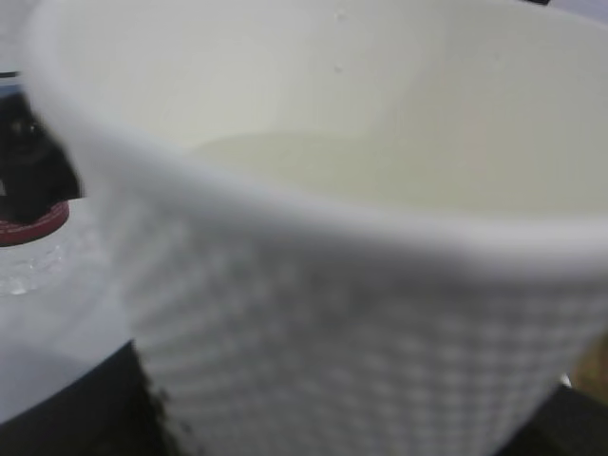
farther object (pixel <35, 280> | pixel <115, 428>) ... Pixel <35, 280>
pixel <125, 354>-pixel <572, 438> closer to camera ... Pixel <572, 438>
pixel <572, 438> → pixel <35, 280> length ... 290 mm
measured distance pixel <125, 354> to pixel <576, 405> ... 78 mm
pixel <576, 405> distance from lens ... 73 mm
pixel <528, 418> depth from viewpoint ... 69 mm
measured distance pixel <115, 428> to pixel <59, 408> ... 11 mm
